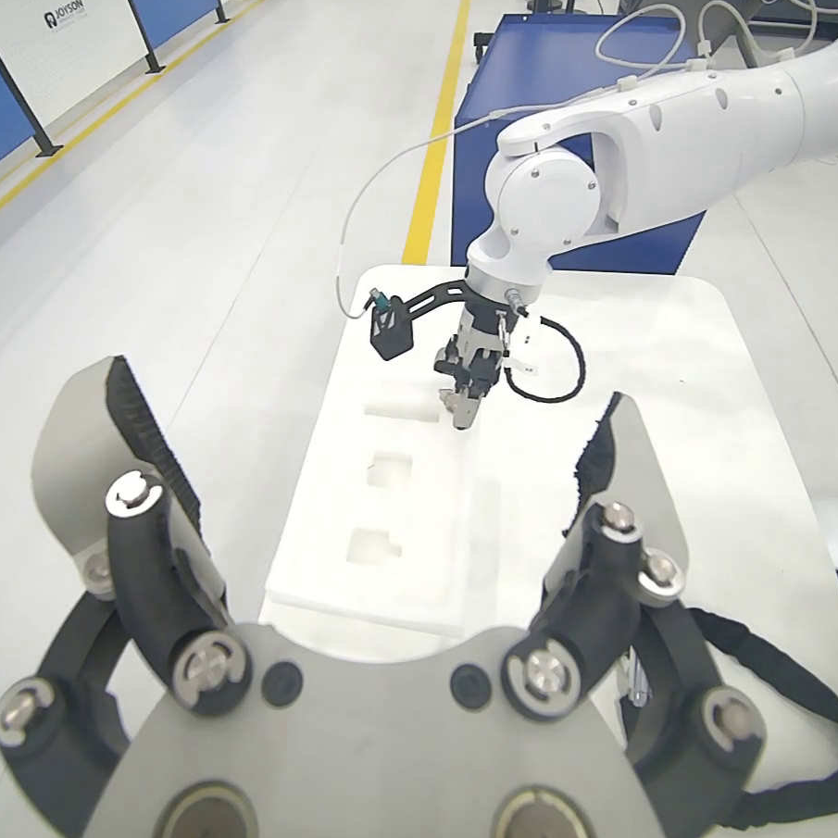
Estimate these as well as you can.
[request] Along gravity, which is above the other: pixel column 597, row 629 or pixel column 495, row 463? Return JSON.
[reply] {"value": "pixel column 597, row 629"}
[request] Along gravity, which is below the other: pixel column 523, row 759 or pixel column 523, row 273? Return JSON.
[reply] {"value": "pixel column 523, row 273"}
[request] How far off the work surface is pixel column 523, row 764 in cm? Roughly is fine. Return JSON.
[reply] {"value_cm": 43}
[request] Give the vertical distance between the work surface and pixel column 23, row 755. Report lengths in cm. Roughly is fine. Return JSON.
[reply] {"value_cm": 43}
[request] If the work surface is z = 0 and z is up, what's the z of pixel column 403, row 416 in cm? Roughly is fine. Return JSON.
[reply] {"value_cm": 3}
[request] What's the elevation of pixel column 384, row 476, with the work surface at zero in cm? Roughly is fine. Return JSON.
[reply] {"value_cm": 3}
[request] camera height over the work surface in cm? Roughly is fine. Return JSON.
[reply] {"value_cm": 51}
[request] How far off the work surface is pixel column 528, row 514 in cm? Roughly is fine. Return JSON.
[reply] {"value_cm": 0}
